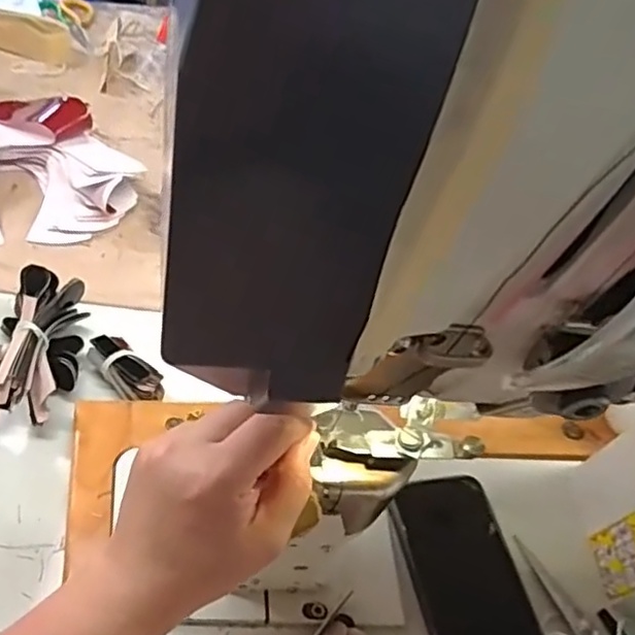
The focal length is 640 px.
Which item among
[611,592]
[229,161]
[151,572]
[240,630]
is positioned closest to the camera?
[229,161]

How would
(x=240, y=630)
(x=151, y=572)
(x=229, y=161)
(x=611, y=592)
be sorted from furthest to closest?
(x=611, y=592) → (x=240, y=630) → (x=151, y=572) → (x=229, y=161)

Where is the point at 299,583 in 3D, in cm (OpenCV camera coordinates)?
(-1.3, 18.4, 42.6)

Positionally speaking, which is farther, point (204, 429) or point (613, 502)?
point (613, 502)

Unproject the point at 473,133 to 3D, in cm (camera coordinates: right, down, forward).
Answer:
(2.8, -3.4, 14.5)

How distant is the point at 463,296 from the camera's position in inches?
7.41

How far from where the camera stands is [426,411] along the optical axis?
0.333 metres

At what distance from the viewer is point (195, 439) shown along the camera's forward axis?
268 millimetres

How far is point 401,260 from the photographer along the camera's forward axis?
16.9 centimetres

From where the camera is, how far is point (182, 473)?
25.7 cm

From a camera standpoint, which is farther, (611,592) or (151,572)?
(611,592)

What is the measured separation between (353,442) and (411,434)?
1.09 inches

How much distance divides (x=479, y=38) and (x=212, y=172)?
0.057 meters

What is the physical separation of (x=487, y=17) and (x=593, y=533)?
48.2cm

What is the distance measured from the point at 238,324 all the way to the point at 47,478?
369 mm

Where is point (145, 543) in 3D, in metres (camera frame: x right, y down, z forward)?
(-0.076, 0.101, 0.265)

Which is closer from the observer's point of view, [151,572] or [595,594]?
[151,572]

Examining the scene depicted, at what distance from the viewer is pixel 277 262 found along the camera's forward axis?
7.04 inches

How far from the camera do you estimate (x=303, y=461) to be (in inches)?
11.83

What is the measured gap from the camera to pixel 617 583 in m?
0.498

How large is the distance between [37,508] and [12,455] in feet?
0.184

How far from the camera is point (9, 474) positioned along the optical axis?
46.8 cm

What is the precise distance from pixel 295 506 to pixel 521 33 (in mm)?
210
